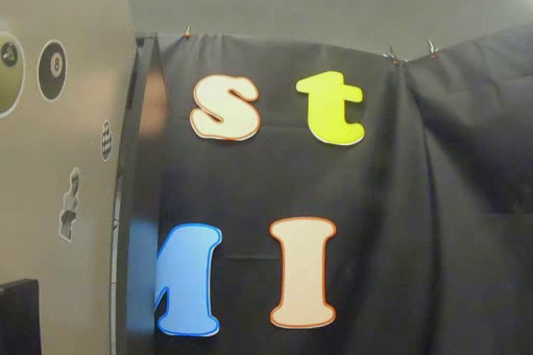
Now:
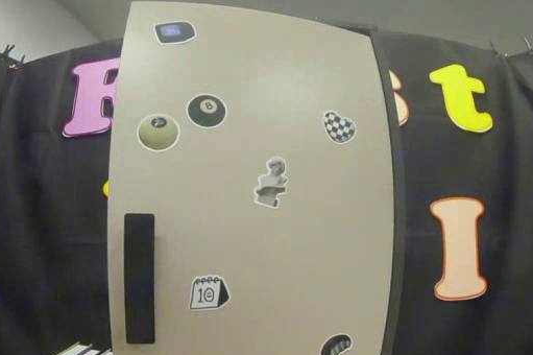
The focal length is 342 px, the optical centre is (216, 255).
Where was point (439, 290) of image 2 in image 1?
[276, 317]
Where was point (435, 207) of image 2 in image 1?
[275, 227]
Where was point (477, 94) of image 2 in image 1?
[351, 103]
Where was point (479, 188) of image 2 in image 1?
[335, 207]
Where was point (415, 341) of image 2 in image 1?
out of view
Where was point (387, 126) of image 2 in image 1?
[114, 145]
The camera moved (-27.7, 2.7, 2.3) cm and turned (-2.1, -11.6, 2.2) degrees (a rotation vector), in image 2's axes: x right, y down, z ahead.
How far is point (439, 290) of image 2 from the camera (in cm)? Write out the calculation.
Match in image 1: (276, 317)
Lens distortion: too large to triangulate
Depth ≈ 77.1 cm
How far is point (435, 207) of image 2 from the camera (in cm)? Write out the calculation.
Match in image 1: (275, 227)
Lens distortion: too large to triangulate
Depth ≈ 77.1 cm
